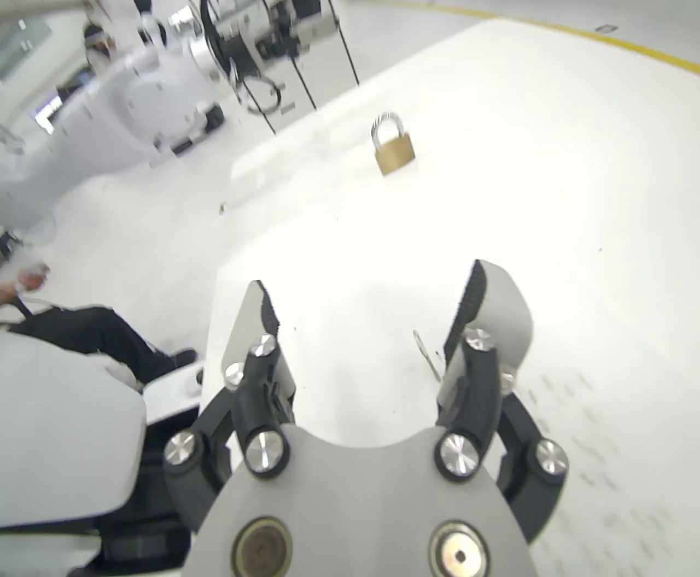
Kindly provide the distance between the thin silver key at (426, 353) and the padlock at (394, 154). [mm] 233mm
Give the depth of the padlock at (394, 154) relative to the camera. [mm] 307mm
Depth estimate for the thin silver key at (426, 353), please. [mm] 179mm
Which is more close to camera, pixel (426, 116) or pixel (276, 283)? pixel (276, 283)
